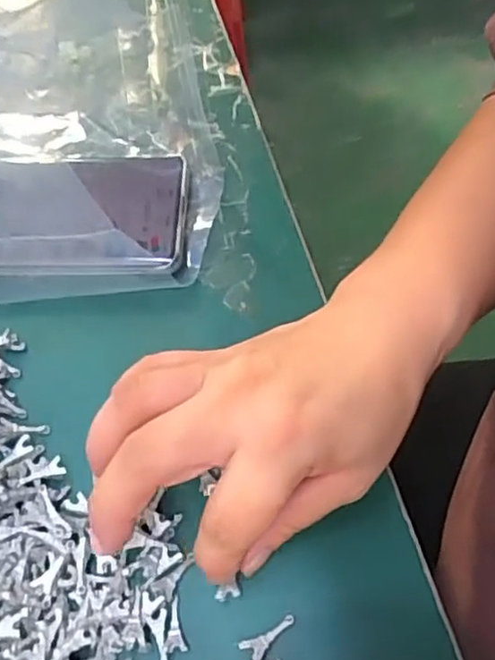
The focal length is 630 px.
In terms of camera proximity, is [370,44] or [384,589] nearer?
[384,589]

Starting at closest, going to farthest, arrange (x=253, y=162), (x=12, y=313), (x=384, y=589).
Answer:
(x=384, y=589)
(x=12, y=313)
(x=253, y=162)

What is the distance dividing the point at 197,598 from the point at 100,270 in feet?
0.519

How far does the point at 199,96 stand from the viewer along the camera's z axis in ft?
1.261

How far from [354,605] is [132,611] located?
0.281 feet

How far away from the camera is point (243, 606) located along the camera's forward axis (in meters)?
0.243

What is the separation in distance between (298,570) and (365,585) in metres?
0.028

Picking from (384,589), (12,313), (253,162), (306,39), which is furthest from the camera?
(306,39)

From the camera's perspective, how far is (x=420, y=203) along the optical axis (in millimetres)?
312

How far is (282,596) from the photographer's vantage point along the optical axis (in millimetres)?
245

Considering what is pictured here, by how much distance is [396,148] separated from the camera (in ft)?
4.567

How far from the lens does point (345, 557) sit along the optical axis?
251mm

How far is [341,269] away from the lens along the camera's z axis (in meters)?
1.207

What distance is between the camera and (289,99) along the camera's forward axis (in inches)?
55.51

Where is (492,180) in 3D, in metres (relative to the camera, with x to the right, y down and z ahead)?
(0.119, -0.072, 0.299)

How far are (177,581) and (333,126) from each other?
1.274m

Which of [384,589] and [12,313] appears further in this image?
[12,313]

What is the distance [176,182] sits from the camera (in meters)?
0.335

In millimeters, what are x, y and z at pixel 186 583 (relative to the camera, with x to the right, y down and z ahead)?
(-23, 100, 245)

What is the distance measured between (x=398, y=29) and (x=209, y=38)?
1376mm

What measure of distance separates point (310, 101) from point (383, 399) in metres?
1.305

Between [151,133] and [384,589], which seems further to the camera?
[151,133]

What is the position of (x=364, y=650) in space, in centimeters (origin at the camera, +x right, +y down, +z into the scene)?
(4.6, 12.3, 23.4)
